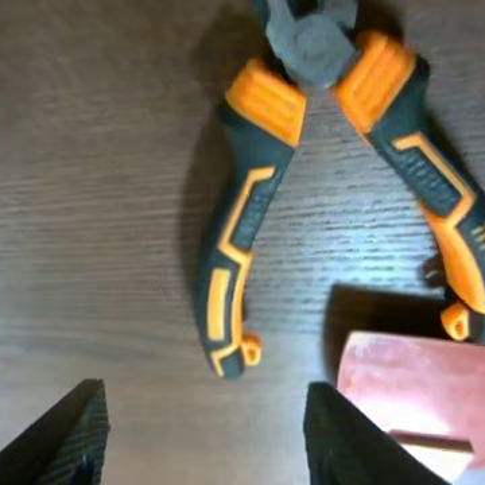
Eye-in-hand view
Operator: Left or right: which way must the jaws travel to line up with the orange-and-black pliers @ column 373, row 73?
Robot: right
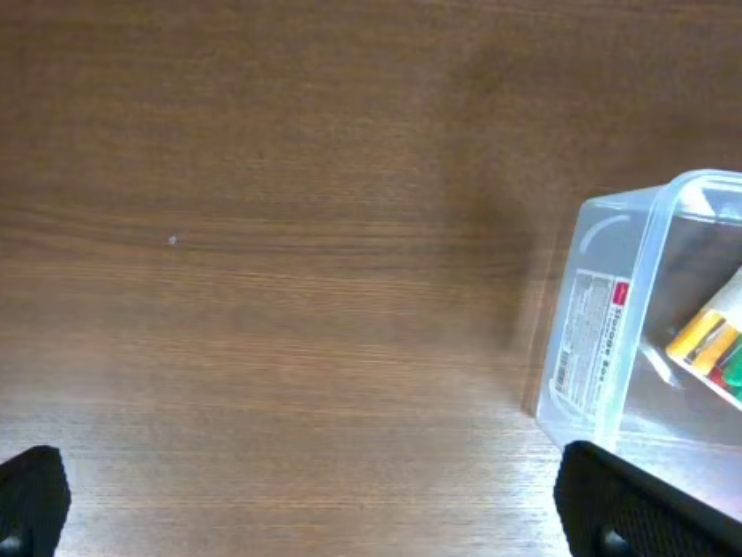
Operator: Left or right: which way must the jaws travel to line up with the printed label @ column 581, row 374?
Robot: right
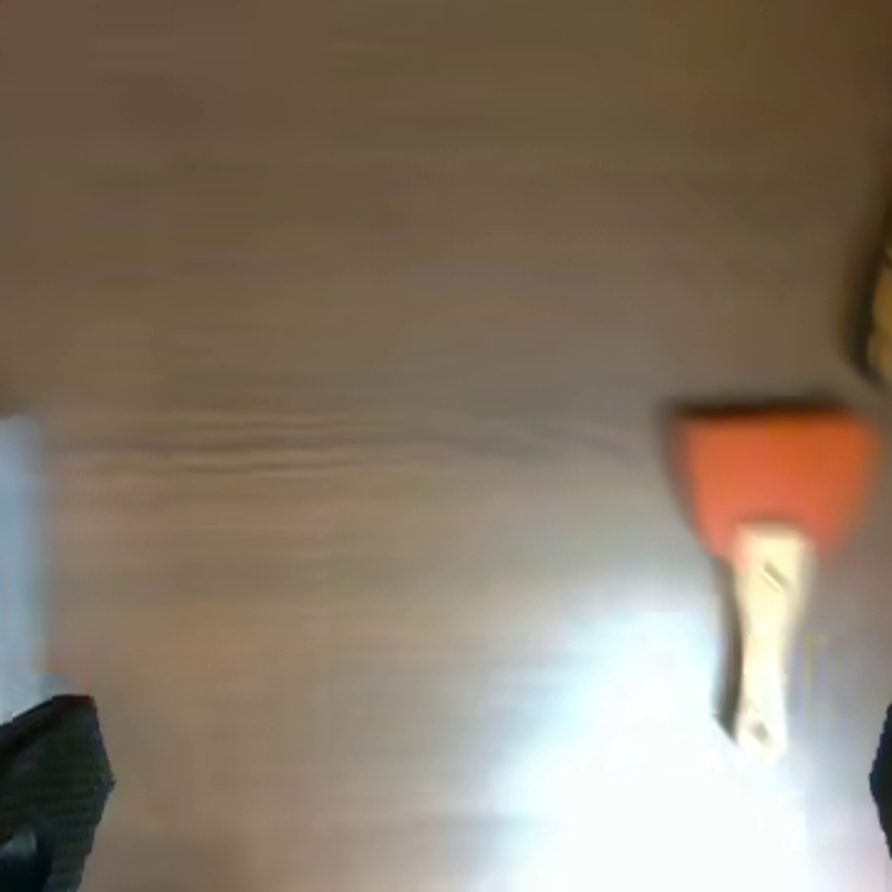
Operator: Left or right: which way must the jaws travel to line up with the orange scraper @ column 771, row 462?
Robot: right
